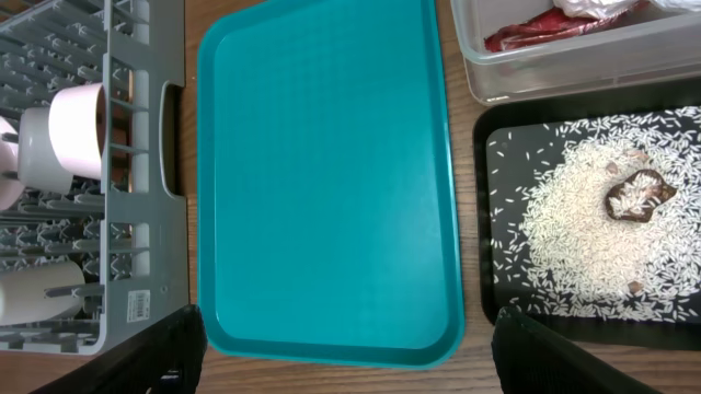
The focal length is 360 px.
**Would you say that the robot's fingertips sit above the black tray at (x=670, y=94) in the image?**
No.

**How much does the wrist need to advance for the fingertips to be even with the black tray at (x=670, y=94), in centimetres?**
21.4 cm in the pointing direction.

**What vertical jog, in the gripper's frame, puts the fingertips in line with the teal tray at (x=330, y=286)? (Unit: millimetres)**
You'd move 172 mm down.

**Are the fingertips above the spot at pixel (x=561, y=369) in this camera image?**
Yes.

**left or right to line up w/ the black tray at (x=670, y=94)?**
The answer is right.

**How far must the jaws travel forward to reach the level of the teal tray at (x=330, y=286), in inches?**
About 9.1 in along the axis.

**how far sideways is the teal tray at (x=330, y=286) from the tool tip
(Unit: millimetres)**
Roughly 20 mm left.

